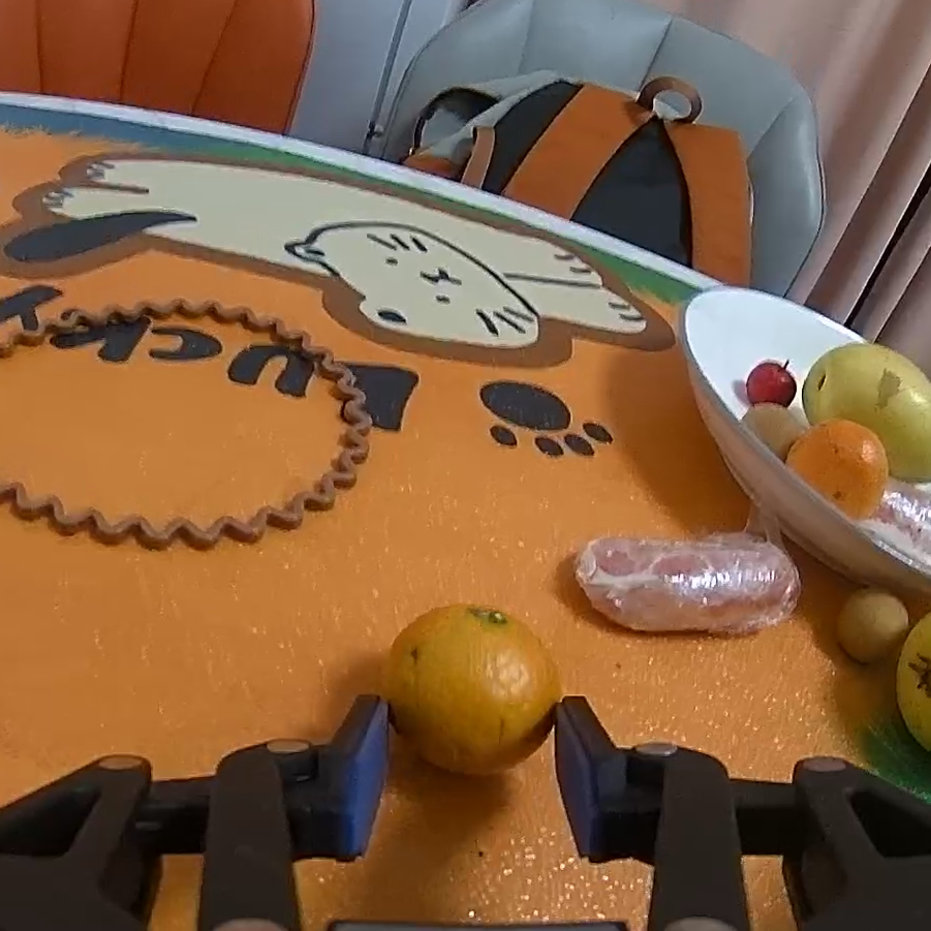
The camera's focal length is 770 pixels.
what is distance of the orange chair to the camera -> 74.0 cm.
The small round fruit or the small orange, which one's closer? -> The small orange.
Planning a pinch grasp on the small orange: how wide is it? -> 3.4 cm.
Quick one: depth of the backpack? -> 66.9 cm.
